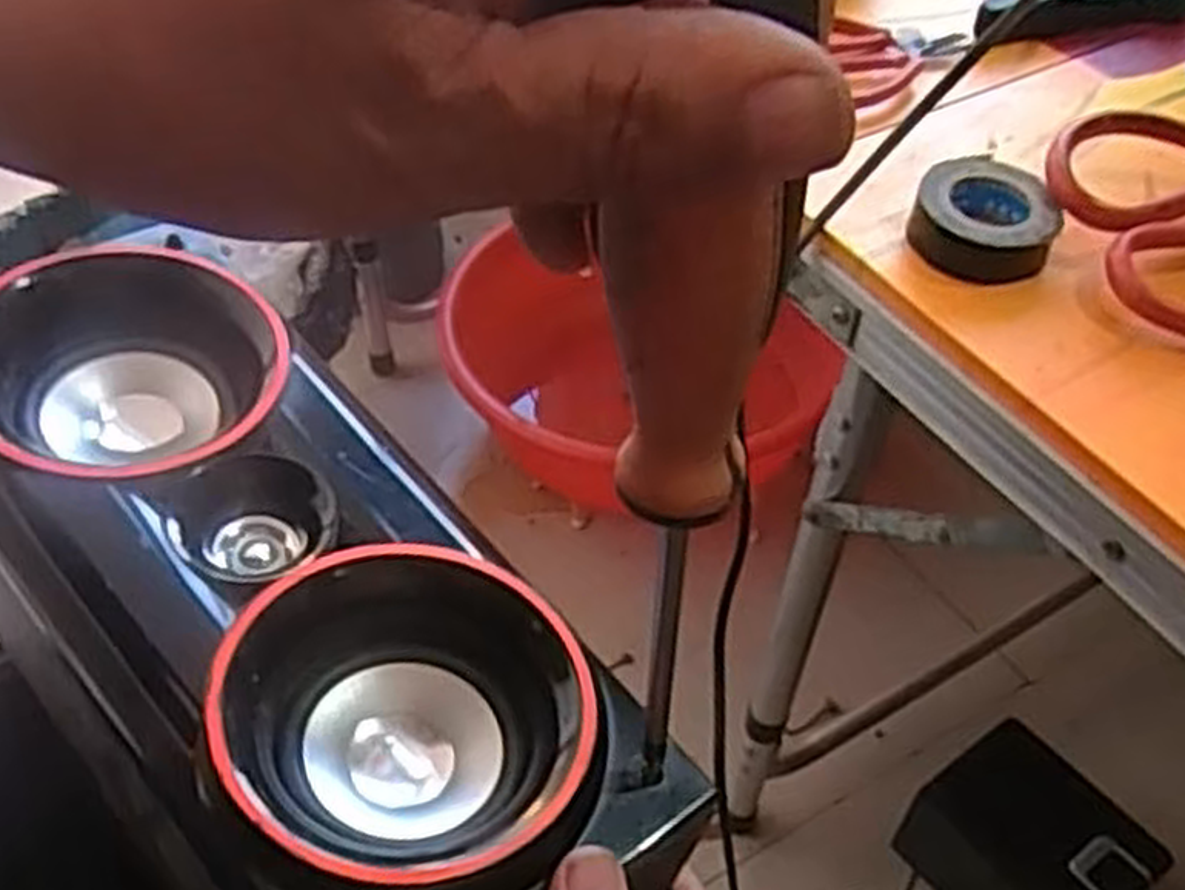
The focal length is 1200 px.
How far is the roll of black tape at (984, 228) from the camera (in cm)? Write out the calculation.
Edge pixels: (906, 222), (1062, 222)
Actual size: about 5.9 cm
Size in the image = 1062 - 906 = 156 px
Distance = focal length * actual size / size in the image = 1200 * 5.9 / 156 = 45.4 cm
